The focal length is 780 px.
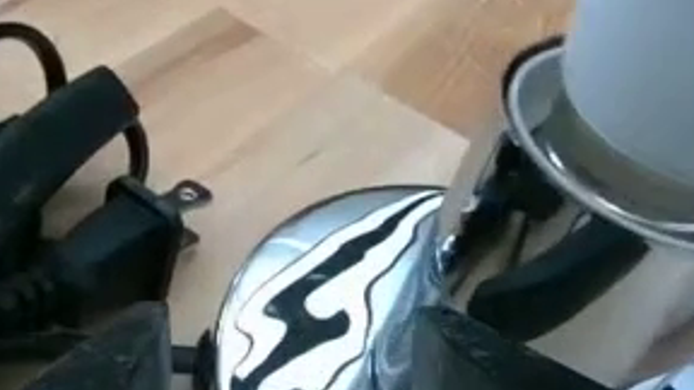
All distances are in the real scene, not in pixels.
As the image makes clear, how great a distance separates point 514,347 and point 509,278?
0.016 meters

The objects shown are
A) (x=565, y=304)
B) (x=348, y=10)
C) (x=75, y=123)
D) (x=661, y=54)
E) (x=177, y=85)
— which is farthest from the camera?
(x=348, y=10)

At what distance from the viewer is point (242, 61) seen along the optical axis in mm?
222

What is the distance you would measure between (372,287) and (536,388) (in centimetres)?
7.3

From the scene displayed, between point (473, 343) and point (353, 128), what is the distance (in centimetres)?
12.7

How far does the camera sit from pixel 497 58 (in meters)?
0.252

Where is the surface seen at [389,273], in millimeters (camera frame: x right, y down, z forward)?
(7, 15, 154)

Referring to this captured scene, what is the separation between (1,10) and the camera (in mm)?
212

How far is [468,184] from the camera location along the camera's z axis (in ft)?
0.364

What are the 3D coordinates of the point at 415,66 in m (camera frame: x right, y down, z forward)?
(0.019, -0.038, 0.239)

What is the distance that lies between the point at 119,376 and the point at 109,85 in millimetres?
94

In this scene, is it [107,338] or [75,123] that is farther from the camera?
[75,123]

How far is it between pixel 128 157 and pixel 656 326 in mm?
123

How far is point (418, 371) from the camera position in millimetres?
102

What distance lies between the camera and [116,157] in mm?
182

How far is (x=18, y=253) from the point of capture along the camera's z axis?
0.432ft

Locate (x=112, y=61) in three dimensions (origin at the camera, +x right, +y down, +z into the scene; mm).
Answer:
(-65, -37, 208)

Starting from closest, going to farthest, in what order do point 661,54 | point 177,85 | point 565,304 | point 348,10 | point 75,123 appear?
1. point 661,54
2. point 565,304
3. point 75,123
4. point 177,85
5. point 348,10

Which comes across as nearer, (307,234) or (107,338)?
(107,338)

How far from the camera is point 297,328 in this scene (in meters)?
0.142

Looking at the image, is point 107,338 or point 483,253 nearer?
point 107,338

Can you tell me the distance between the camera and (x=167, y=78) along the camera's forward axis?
20.9cm

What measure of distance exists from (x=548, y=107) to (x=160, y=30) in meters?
0.149
